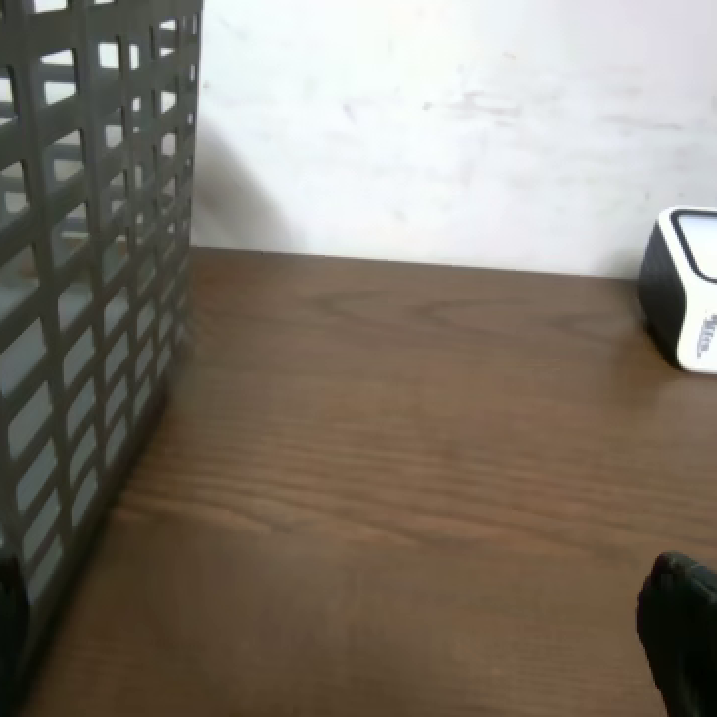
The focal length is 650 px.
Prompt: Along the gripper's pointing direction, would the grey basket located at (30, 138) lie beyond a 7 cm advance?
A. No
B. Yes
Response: B. Yes

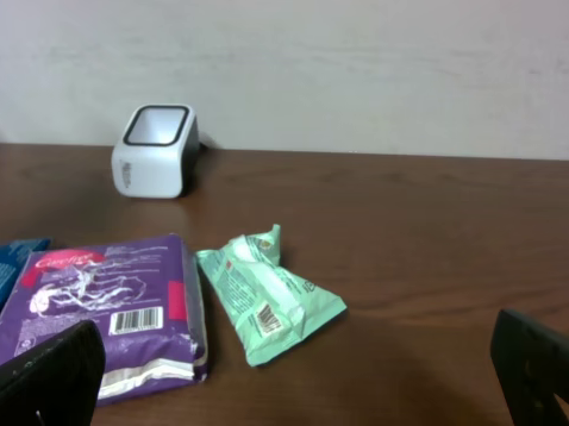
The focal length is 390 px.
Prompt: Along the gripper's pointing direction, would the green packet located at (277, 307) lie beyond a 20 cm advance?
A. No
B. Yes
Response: A. No

